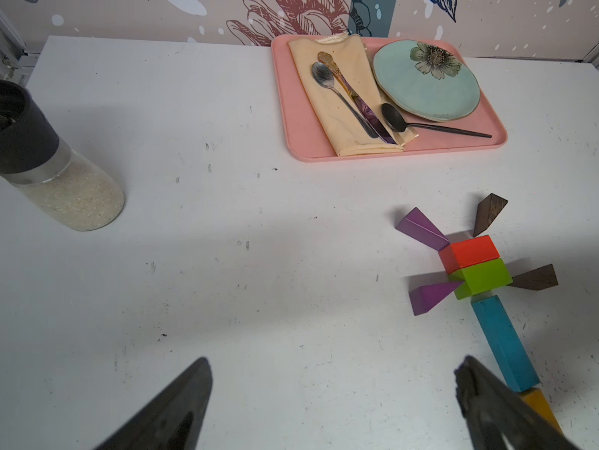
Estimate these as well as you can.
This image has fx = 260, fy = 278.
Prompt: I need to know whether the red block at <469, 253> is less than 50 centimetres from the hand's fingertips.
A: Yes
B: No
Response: A

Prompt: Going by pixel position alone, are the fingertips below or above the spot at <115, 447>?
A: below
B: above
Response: B

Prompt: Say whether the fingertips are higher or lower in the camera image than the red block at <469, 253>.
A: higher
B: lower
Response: B

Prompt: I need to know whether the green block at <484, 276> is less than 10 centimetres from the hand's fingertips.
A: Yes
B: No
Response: B

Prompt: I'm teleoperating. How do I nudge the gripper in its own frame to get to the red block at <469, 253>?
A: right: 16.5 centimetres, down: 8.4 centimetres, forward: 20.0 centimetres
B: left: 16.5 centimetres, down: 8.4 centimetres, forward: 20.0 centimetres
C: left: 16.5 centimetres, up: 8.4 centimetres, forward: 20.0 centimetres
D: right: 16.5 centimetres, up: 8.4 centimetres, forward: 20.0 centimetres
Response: A

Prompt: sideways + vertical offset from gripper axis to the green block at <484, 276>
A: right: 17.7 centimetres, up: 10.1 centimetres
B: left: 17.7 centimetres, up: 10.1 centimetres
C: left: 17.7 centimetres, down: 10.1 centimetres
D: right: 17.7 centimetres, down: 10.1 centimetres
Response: D

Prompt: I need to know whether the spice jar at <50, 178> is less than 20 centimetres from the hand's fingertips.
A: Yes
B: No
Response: B

